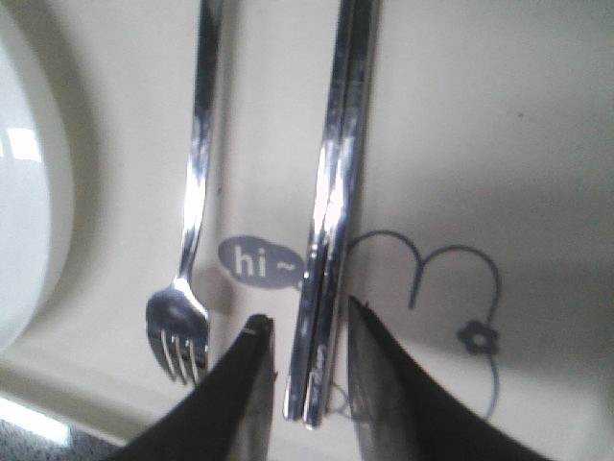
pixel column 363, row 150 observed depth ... 137 millimetres.
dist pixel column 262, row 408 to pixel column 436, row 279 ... 69 millimetres.
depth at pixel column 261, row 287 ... 160 millimetres.
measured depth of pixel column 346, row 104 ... 133 millimetres.
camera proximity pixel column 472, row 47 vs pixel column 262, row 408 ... Pixel column 262, row 408.
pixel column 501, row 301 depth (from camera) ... 136 millimetres.
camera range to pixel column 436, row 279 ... 140 millimetres.
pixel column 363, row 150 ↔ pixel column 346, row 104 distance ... 14 millimetres.
